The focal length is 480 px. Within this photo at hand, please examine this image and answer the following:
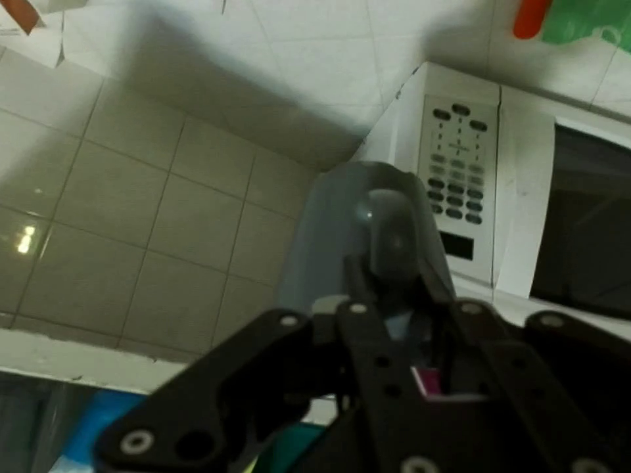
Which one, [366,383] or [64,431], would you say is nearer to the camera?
[366,383]

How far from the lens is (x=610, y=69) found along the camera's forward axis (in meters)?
0.466

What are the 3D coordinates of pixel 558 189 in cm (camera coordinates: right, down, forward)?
(22.9, -4.4, 46.5)

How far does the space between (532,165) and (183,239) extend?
1.320 ft

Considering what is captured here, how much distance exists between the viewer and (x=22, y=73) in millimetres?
557

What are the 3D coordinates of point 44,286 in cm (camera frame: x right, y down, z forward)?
(-29.4, 5.5, 51.3)

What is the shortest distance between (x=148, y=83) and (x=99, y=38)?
0.262 ft

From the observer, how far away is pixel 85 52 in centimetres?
56.7

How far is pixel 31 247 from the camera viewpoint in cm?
51.5

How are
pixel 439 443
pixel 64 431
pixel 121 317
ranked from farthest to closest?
pixel 121 317 → pixel 64 431 → pixel 439 443

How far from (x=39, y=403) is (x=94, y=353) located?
0.126m

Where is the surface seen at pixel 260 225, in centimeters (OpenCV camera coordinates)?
(-7.7, -1.6, 66.7)

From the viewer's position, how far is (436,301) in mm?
140

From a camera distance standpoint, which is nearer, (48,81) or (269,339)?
(269,339)

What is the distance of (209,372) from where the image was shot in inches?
3.92

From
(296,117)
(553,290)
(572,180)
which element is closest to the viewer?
(553,290)

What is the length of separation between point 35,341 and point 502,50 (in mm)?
454

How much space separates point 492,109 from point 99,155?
445 millimetres

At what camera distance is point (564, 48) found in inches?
17.79

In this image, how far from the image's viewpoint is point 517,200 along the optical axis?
420mm

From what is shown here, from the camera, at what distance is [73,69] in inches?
23.22

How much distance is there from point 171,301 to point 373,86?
344 mm

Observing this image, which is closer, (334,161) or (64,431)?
(64,431)
